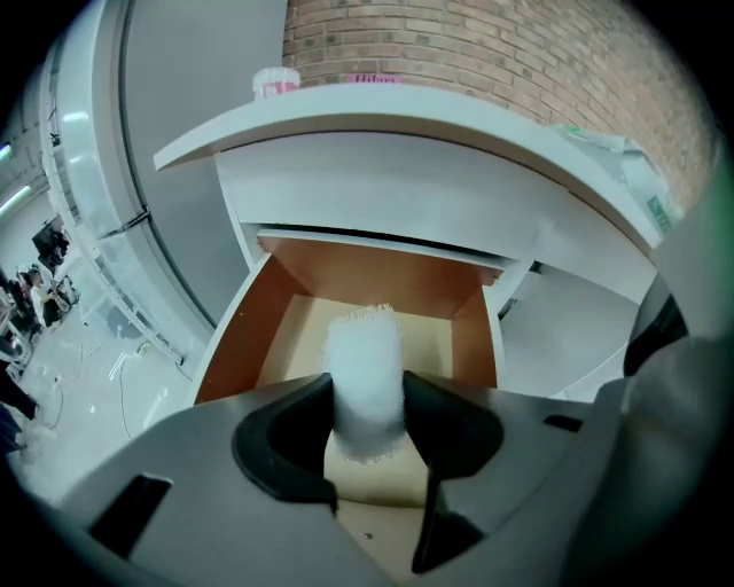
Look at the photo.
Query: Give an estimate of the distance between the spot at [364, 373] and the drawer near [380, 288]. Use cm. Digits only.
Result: 16.0
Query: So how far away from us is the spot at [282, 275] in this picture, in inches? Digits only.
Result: 9.5
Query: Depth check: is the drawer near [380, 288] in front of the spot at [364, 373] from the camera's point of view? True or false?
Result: False
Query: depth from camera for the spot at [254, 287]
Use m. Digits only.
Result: 0.189
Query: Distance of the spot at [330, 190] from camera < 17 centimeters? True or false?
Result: True
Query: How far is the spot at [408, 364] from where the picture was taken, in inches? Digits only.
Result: 9.0
